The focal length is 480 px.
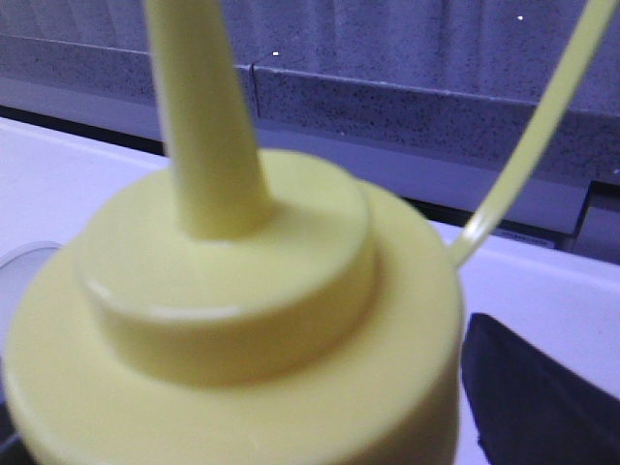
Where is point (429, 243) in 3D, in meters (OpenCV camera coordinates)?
(0.018, 0.003, 0.072)

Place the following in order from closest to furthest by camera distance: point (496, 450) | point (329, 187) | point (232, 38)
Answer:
1. point (329, 187)
2. point (496, 450)
3. point (232, 38)

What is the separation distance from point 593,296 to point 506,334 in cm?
21.4

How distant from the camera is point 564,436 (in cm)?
7.6

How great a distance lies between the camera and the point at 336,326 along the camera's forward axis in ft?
0.187

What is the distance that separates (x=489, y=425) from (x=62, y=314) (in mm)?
87

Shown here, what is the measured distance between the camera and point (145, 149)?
0.464 meters

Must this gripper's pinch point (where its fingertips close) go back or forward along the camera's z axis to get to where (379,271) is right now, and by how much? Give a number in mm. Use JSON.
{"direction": "back", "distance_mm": 50}

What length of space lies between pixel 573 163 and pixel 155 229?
0.268 meters

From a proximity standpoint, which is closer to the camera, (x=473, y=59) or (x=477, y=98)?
(x=477, y=98)

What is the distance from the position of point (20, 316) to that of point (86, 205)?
1.155 ft

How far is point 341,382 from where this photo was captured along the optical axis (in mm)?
55

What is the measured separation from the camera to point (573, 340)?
253 mm

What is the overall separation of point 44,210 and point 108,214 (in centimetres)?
37.0

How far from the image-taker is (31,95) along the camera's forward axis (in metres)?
0.495

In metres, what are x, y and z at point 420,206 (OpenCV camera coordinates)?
(0.085, -0.011, 0.355)

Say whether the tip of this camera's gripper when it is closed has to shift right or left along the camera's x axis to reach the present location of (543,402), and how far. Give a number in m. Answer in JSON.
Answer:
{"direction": "right", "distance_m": 0.037}

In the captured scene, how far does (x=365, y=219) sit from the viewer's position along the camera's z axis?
63mm

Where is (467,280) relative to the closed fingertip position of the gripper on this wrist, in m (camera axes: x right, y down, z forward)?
(0.095, 0.004, 0.176)

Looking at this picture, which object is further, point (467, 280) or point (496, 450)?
point (467, 280)

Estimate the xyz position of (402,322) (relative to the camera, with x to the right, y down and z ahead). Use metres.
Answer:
(0.012, 0.013, 0.061)

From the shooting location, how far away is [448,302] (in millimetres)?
64

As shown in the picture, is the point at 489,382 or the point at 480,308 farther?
the point at 480,308

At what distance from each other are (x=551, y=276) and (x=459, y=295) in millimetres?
259

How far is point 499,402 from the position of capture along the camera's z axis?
0.098 metres

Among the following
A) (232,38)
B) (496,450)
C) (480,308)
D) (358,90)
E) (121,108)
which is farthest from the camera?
(121,108)

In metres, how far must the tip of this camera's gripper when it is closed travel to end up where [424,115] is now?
0.213
